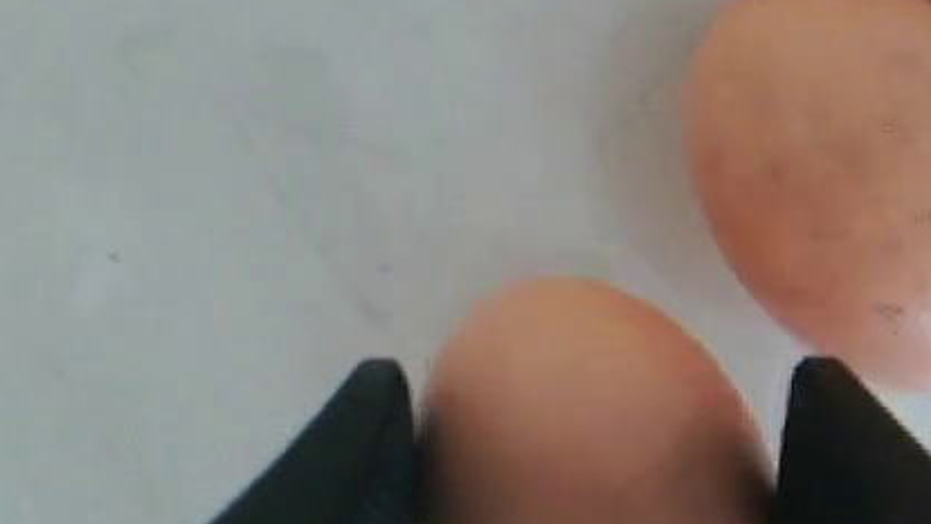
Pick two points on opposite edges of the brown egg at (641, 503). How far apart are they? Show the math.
Physical size ≈ 3.2 cm
Endpoints: (426, 503), (765, 503)
Size in the image = 765 - 426 = 339 px
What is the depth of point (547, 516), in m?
0.085
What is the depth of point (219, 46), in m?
0.143
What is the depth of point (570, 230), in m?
0.160
